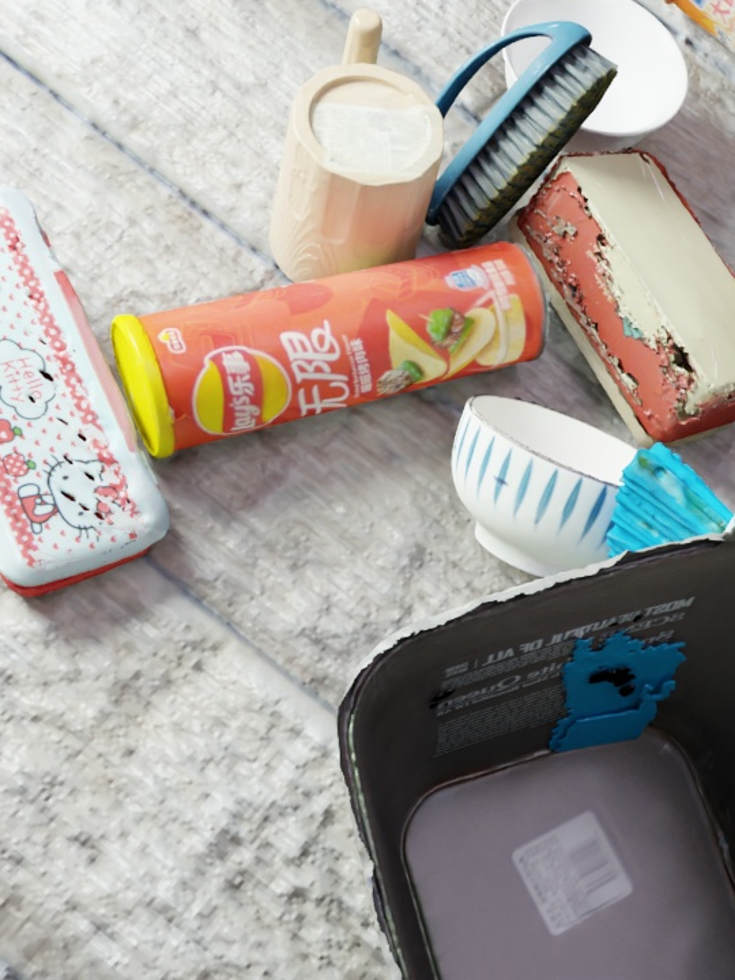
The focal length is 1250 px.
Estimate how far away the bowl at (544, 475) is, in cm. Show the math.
Opposite edges: (451, 457), (616, 504)
Physical size across the line of sight ≈ 8.8 cm
Size in the image = √((616 - 451)² + (504 - 457)²) = 172 px
Depth = focal length · physical size / size in the image = 1250 · 8.8 / 172 = 64.0 cm
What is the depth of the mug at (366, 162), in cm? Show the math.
Opposite edges: (366, 8), (313, 280)
Physical size across the line of sight ≈ 15.1 cm
Size in the image = √((366 - 313)² + (280 - 8)²) = 277 px
Depth = focal length · physical size / size in the image = 1250 · 15.1 / 277 = 68.1 cm
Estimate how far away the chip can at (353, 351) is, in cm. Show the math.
Opposite edges: (123, 388), (545, 304)
Physical size across the line of sight ≈ 22.3 cm
Size in the image = √((545 - 123)² + (388 - 304)²) = 430 px
Depth = focal length · physical size / size in the image = 1250 · 22.3 / 430 = 64.8 cm
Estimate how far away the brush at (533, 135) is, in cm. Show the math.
Opposite edges: (589, 31), (427, 224)
Physical size across the line of sight ≈ 14.2 cm
Size in the image = √((589 - 427)² + (224 - 31)²) = 252 px
Depth = focal length · physical size / size in the image = 1250 · 14.2 / 252 = 70.4 cm
